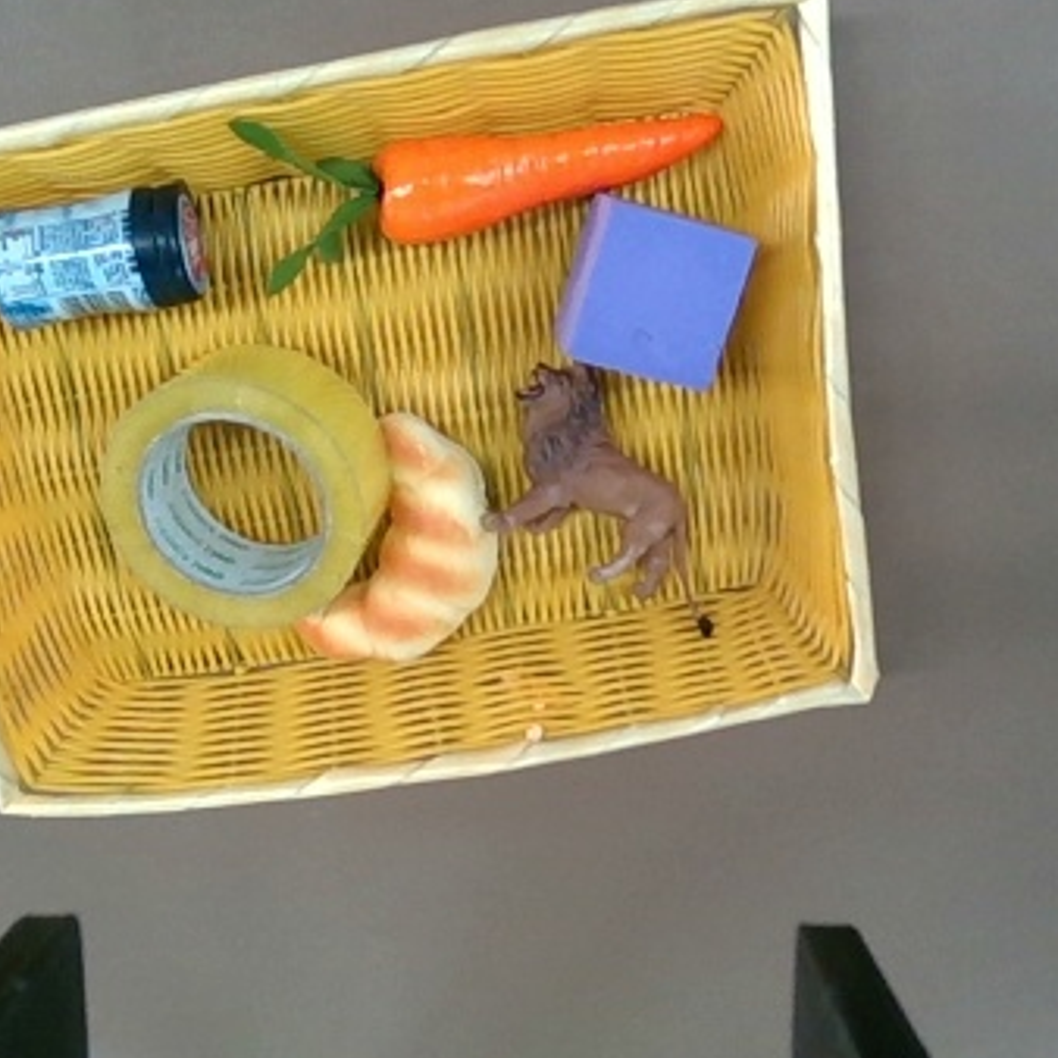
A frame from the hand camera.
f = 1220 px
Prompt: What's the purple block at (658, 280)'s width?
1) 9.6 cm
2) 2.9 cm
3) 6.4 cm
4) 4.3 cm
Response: 3

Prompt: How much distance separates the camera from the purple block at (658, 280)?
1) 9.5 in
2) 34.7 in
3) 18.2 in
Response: 3

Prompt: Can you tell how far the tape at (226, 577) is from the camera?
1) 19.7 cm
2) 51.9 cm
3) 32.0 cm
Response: 2

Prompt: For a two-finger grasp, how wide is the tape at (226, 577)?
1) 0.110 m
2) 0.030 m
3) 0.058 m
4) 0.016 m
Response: 1

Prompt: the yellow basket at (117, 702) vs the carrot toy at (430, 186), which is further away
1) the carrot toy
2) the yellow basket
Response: 2

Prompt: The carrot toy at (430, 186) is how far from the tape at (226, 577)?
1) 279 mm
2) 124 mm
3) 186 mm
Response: 3

